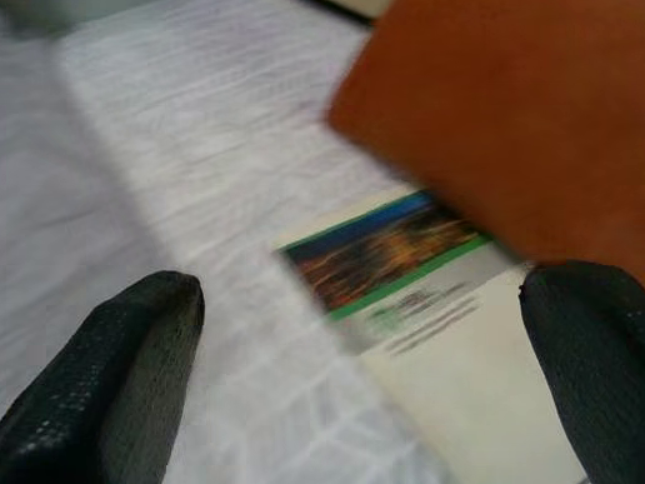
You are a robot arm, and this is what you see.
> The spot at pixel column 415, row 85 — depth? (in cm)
47.6
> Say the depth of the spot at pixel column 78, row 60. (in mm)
776
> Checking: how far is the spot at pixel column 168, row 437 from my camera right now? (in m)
0.084
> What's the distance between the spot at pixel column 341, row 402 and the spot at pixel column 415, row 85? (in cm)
29.8
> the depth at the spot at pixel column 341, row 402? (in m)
0.350
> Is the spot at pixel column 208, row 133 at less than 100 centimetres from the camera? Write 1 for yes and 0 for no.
1
